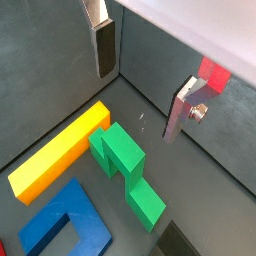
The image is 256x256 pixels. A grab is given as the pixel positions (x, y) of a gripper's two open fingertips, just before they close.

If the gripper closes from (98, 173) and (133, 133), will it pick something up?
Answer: Yes

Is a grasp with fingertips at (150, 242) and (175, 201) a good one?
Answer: No

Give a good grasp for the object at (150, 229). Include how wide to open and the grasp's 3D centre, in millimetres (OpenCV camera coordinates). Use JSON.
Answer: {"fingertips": [[108, 181], [140, 145]], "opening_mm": 67, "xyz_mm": [0, 38, 242]}

